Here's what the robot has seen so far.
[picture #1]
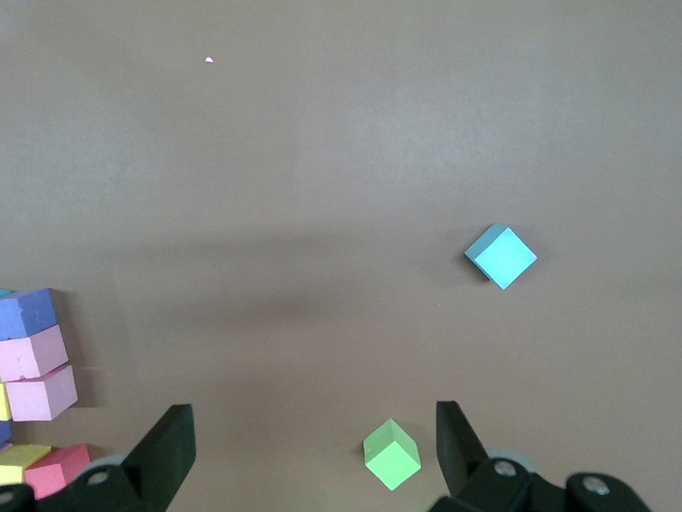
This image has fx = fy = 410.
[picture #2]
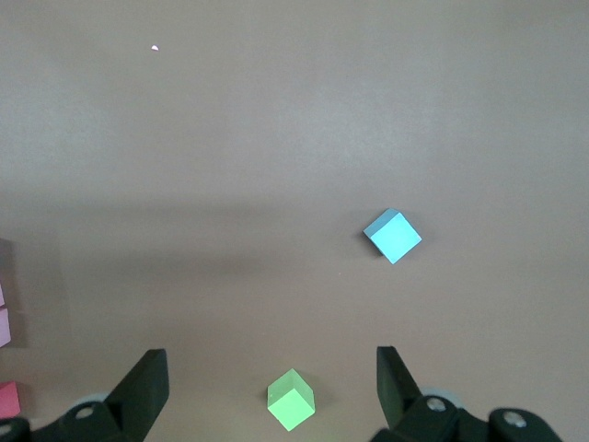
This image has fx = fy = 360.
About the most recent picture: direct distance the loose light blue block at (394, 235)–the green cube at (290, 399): 33 centimeters
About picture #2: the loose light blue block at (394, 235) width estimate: 6 centimeters
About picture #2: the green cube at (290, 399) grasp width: 8 centimeters
